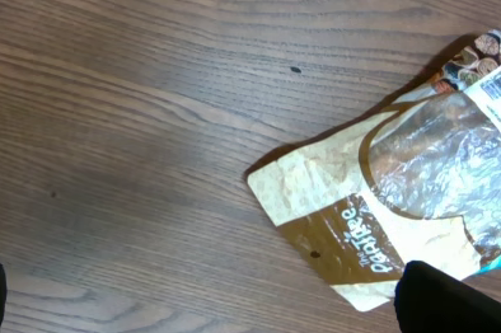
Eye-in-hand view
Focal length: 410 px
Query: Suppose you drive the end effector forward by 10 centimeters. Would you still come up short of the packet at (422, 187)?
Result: yes
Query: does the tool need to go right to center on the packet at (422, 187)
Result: yes
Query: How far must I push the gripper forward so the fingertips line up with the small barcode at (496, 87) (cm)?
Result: approximately 20.0 centimeters
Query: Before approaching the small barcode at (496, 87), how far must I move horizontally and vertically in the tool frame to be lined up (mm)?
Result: right 208 millimeters, down 24 millimeters
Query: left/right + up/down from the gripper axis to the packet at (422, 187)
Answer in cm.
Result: right 15.4 centimeters, down 8.4 centimeters
